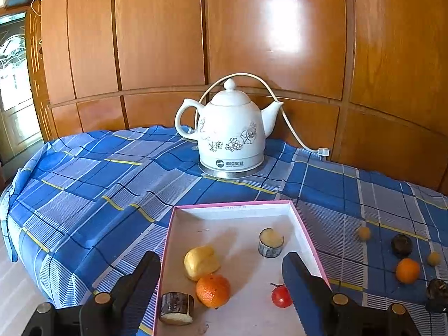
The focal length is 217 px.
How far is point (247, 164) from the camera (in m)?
0.444
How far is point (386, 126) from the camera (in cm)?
41.3
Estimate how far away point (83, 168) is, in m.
0.539
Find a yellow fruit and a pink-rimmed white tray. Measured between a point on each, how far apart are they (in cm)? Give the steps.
Yellow fruit: pixel (201, 261), depth ≈ 24.8 cm
Pink-rimmed white tray: pixel (304, 230), depth ≈ 27.9 cm
Gap in the image plane ≈ 14.1 cm
Depth gap = 27.9 − 24.8 = 3.1 cm
Total distance = √(gap in the image plane² + depth gap²) = √(14.1² + 3.1²) = 14.4 cm
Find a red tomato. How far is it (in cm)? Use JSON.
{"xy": [281, 295], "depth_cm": 21.0}
